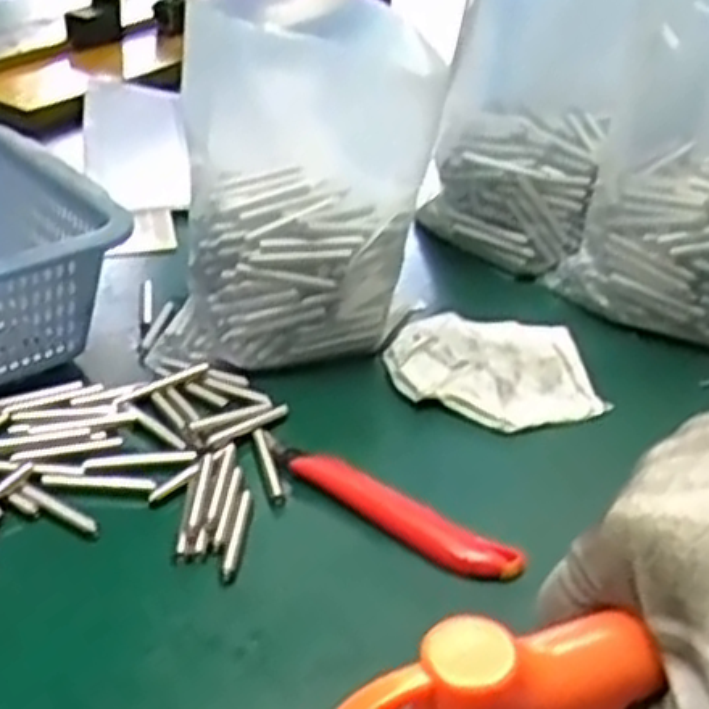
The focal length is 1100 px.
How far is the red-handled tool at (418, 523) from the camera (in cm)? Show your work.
Edges: (280, 455), (519, 575)
True size across the view: about 12.8 cm
Apparent size = sqrt((519 - 280)^2 + (575 - 455)^2) = 267 px
Depth = focal length * true size / apparent size = 1100 * 12.8 / 267 = 52.7 cm
